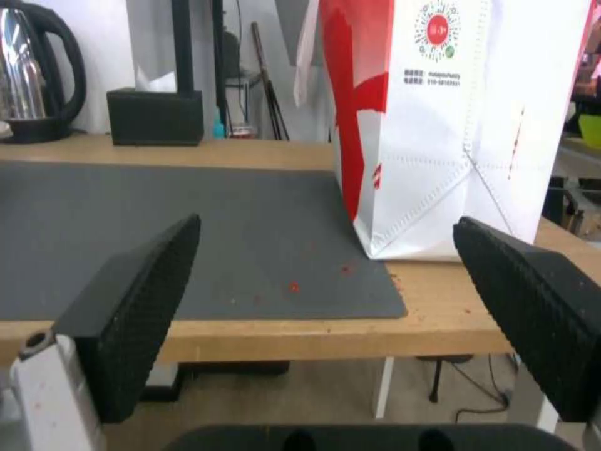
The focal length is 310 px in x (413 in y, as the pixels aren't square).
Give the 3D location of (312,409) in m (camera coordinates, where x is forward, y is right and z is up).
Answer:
(1.198, 0.036, -0.546)

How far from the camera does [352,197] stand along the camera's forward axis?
1.241ft

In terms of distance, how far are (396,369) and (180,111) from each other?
1160mm

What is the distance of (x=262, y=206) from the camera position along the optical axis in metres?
0.47

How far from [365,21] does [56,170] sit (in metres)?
0.57

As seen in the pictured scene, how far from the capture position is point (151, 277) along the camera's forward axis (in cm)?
8.6

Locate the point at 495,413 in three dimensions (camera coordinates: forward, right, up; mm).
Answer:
(1220, 779, -570)

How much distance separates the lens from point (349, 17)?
332 mm

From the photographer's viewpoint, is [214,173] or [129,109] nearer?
[214,173]

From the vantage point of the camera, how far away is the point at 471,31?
29.0cm

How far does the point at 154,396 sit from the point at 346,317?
1167 mm

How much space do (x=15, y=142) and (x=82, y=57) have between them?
209mm

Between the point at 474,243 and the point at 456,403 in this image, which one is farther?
the point at 456,403

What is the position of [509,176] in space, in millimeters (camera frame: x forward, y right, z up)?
(322, 220, 40)

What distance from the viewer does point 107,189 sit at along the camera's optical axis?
1.602 ft

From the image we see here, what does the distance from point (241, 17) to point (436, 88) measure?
8.831ft

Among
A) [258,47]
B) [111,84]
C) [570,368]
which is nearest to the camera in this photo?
[570,368]

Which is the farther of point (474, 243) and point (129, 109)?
point (129, 109)

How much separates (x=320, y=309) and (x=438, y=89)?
20.1cm

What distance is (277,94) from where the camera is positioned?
2884mm

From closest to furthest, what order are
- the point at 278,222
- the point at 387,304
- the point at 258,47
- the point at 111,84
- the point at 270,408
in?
the point at 387,304
the point at 278,222
the point at 111,84
the point at 270,408
the point at 258,47

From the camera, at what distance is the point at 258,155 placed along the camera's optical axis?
2.406ft

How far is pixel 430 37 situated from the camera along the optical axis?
11.56 inches
